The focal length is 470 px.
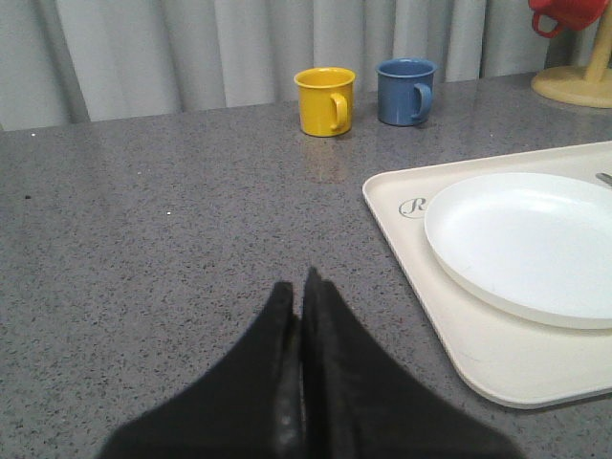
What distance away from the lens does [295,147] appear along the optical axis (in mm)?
567

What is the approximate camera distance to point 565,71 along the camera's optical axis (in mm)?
713

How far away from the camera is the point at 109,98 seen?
2.180 ft

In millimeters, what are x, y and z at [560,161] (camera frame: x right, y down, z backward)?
(267, -50, -496)

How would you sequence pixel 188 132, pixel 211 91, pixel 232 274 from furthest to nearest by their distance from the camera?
1. pixel 211 91
2. pixel 188 132
3. pixel 232 274

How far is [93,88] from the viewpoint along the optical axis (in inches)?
25.74

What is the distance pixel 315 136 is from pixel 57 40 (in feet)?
1.223

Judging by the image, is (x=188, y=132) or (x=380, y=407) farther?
(x=188, y=132)

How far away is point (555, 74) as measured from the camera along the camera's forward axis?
0.704m

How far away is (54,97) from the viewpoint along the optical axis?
654 millimetres

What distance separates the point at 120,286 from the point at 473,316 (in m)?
0.264

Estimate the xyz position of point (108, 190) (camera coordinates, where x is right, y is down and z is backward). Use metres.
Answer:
(-0.211, -0.019, -0.502)

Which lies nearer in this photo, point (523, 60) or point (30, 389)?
point (30, 389)

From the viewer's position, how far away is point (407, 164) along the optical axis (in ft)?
1.687

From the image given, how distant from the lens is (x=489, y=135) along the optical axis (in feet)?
1.858

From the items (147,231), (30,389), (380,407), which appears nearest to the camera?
(380,407)

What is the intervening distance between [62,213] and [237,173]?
178 millimetres

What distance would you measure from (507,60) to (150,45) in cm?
53.5

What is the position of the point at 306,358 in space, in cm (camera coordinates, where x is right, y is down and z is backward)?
(0.0, 3.2, -10.1)

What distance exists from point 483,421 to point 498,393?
0.017 metres

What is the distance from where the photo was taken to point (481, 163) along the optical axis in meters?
0.488

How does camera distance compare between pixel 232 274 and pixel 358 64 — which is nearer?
pixel 232 274

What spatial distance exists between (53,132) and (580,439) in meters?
0.675
